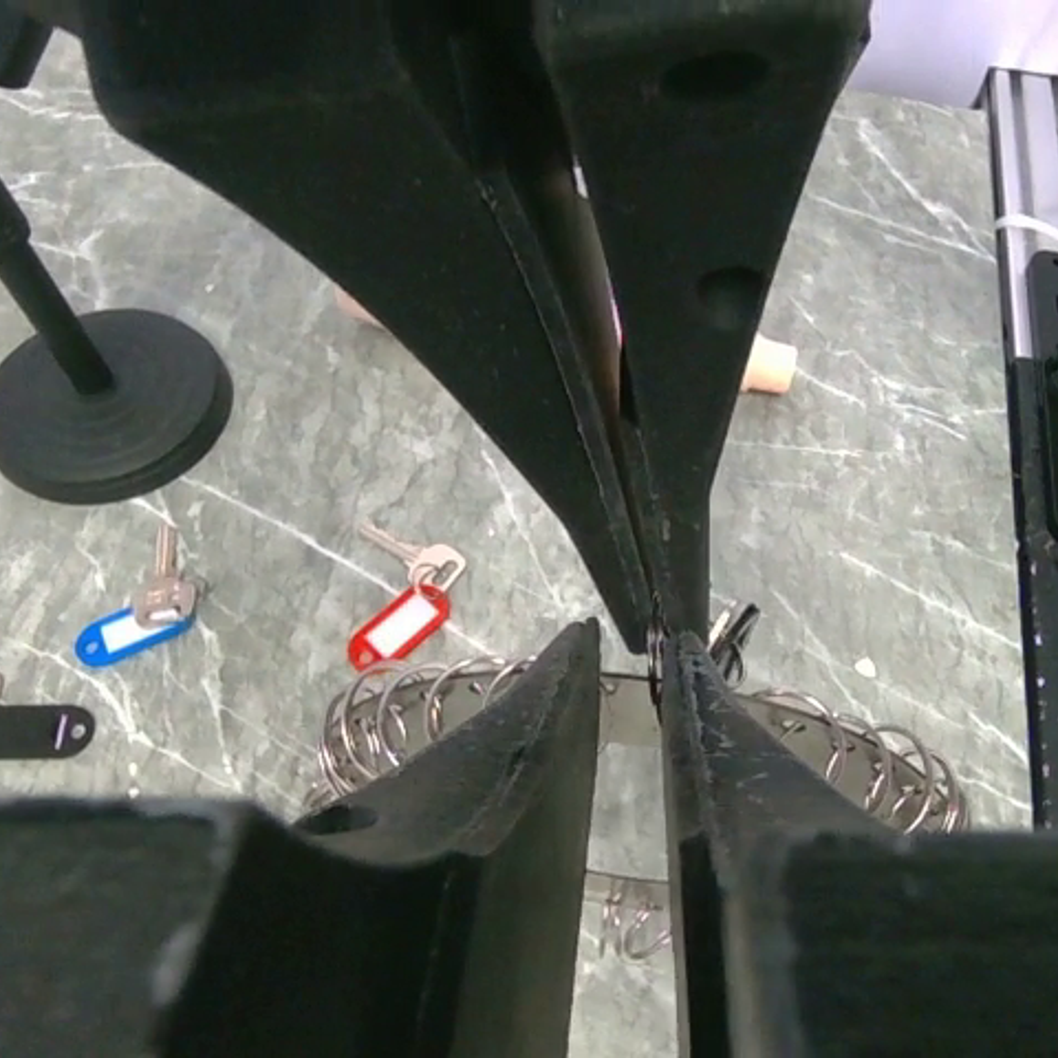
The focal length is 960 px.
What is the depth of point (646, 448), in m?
0.118
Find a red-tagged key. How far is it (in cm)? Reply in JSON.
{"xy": [402, 627], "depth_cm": 41.4}
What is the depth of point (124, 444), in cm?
43.6
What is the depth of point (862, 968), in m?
0.031
